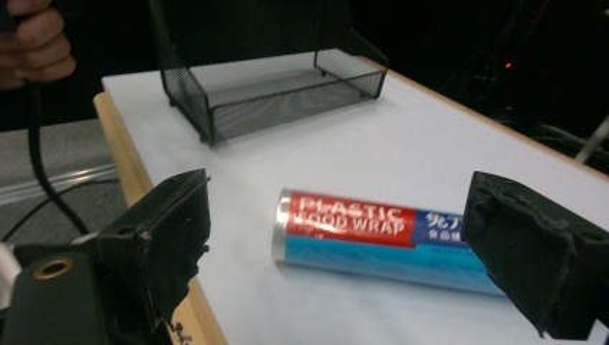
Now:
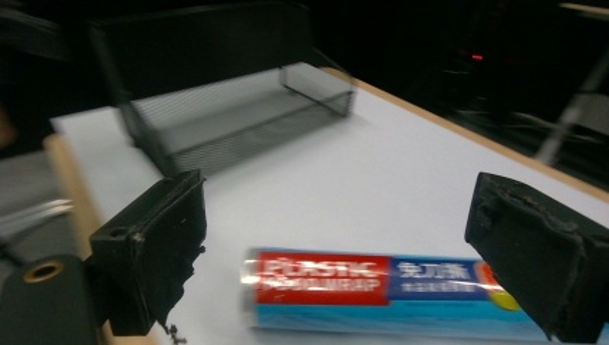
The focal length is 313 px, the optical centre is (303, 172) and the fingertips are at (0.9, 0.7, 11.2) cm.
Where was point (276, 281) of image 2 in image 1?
[308, 218]
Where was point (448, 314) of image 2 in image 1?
[470, 263]
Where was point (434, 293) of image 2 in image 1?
[458, 242]
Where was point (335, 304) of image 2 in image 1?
[363, 241]
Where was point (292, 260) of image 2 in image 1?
[324, 202]
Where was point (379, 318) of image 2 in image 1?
[404, 261]
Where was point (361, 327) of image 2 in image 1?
[384, 268]
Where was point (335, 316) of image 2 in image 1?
[361, 255]
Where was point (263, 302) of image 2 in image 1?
[293, 235]
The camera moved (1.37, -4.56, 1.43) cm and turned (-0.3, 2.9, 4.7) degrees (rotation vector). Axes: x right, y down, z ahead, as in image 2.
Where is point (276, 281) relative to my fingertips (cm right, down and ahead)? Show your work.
Same point in image 1: (308, 218)
Lens distortion: small
Without the rotation = (308, 218) rotated by (0.3, -2.9, -4.7) degrees = (296, 216)
Disparity in y = 216 - 281 = -65 px
Pixels from centre = 216 - 172 = 44 px
Depth = (focal length * move down - pixels from centre * move ahead) / disparity = (313 * (-4.56) - 44 * 1.43) / (-65) = (-1427.28 - 62.92) / (-65) = -1490.2 / (-65) = 22.9 cm
Right of the camera = (x - centre x) * depth / focal length = (276 - 303) * 22.9 / 313 = -2.0 cm
Down from the camera = (y - centre y) * depth / focal length = (281 - 172) * 22.9 / 313 = 8.0 cm
From the fingertips = (right, down, depth) - fingertips = (-2.0, 8.0, 22.9) - (0.9, 0.7, 11.2) = (-2.9, 7.3, 11.7) cm
Would closing now pinch that exact spot? no
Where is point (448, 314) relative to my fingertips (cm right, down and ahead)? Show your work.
Same point in image 1: (470, 263)
Lens distortion: small
Without the rotation = (470, 263) rotated by (0.3, -2.9, -4.7) degrees = (457, 246)
Disparity in y = 246 - 314 = -68 px
Pixels from centre = 246 - 172 = 74 px
Depth = (focal length * move down - pixels from centre * move ahead) / disparity = (313 * (-4.56) - 74 * 1.43) / (-68) = (-1427.28 - 105.82) / (-68) = -1533.1 / (-68) = 22.5 cm
Right of the camera = (x - centre x) * depth / focal length = (448 - 303) * 22.5 / 313 = 10.4 cm
Down from the camera = (y - centre y) * depth / focal length = (314 - 172) * 22.5 / 313 = 10.2 cm
From the fingertips = (right, down, depth) - fingertips = (10.4, 10.2, 22.5) - (0.9, 0.7, 11.2) = (9.5, 9.5, 11.3) cm
Would closing now pinch that exact spot? no
